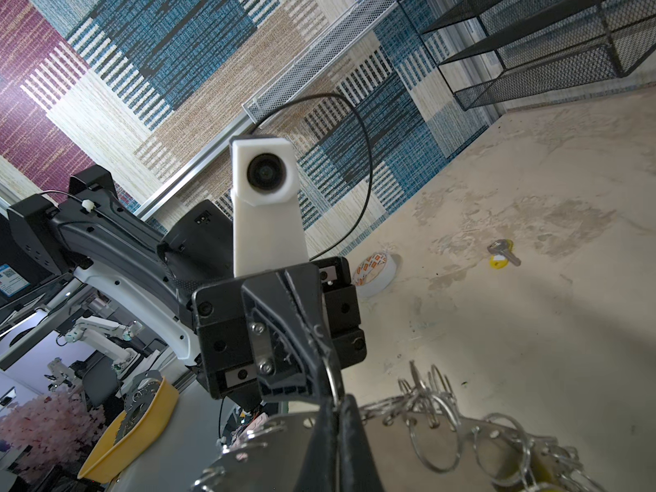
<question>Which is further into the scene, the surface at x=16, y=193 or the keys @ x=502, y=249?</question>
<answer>surface at x=16, y=193</answer>
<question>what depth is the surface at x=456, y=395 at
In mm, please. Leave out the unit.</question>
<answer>274</answer>
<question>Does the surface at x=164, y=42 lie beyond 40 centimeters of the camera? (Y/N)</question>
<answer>Y.</answer>
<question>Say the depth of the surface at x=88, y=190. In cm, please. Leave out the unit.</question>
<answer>31.9</answer>
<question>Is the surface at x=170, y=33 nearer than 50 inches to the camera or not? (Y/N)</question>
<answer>Y.</answer>
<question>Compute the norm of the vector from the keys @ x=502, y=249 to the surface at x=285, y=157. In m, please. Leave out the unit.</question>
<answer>0.331</answer>
